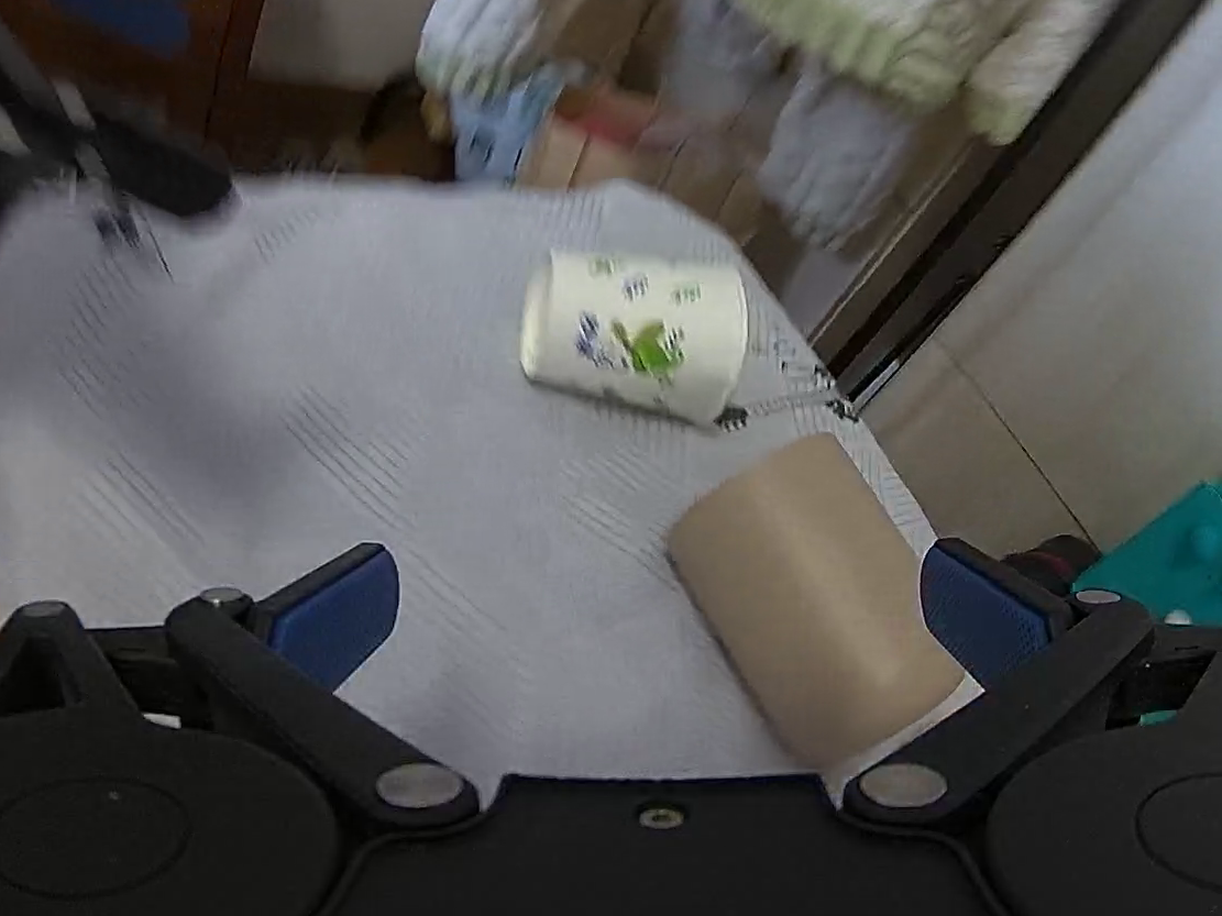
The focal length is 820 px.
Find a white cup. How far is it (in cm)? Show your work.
Pixel: (638, 344)
Edge pixels: (625, 406), (647, 256)
Size in the image = √((647 - 625)² + (406 - 256)²) = 152 px
Actual size ≈ 6.2 cm
Distance = focal length × actual size / size in the image = 820 × 6.2 / 152 = 33.4 cm
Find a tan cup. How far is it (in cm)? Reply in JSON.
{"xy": [819, 605], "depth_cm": 25.2}
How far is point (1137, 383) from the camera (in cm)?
74.9
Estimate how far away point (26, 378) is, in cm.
22.3
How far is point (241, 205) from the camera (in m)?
0.324
